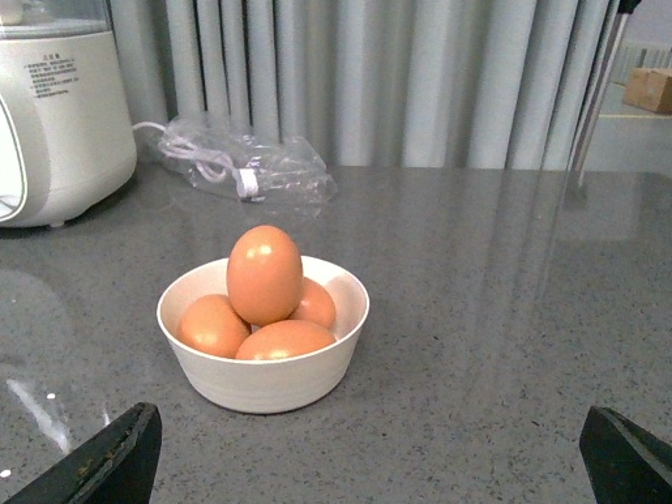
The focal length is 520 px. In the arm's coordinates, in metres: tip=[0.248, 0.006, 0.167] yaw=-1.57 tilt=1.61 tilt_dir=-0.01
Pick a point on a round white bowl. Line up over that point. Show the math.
Round white bowl: pixel (261, 383)
Where the gripper would land: below the image
Gap right in the image ≈ -0.038 m
Gap up in the image ≈ 0.131 m
Image right, in the arm's axes = (cos(yaw), sin(yaw)) = (cos(-1.57), sin(-1.57)) = (0.001, -1.000)
Image up, in the arm's axes = (-sin(yaw), cos(yaw)) = (1.000, 0.001)
Move = gap right × image right + gap up × image up = -0.038 × (0.001, -1.000) + 0.131 × (1.000, 0.001) = (0.131, 0.038) m
Target = tip + move = (0.248, 0.006) + (0.131, 0.038) = (0.379, 0.044) m
Distance to move = √(0.131² + 0.038²) = 0.136 m
Lined up before the move (within 0.02 m)? 0.136 ≥ 0.02, so no
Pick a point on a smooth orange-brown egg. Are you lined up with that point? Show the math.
Smooth orange-brown egg: pixel (265, 276)
Where the gripper would land: below the image
Gap right in the image ≈ -0.038 m
Gap up in the image ≈ 0.173 m
Image right, in the arm's axes = (cos(yaw), sin(yaw)) = (cos(-1.57), sin(-1.57)) = (0.001, -1.000)
Image up, in the arm's axes = (-sin(yaw), cos(yaw)) = (1.000, 0.001)
Move = gap right × image right + gap up × image up = -0.038 × (0.001, -1.000) + 0.173 × (1.000, 0.001) = (0.173, 0.038) m
Target = tip + move = (0.248, 0.006) + (0.173, 0.038) = (0.421, 0.044) m
Distance to move = √(0.173² + 0.038²) = 0.177 m
Lined up (within 0.02 m)? 0.177 ≥ 0.02, so no
